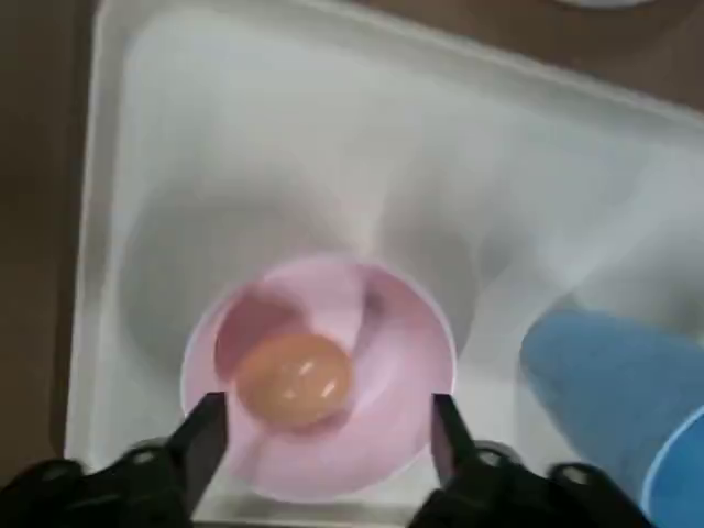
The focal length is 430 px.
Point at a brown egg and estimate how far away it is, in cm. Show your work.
Location: (294, 380)
Endpoints: (234, 381), (352, 381)
Apparent span = 352 - 234 = 118 px
True span ~ 5.8 cm
Depth = focal length * true span / apparent span = 430 * 5.8 / 118 = 21.1 cm
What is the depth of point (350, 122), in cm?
20.2
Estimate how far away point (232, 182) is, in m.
0.199
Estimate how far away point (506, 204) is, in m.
0.226
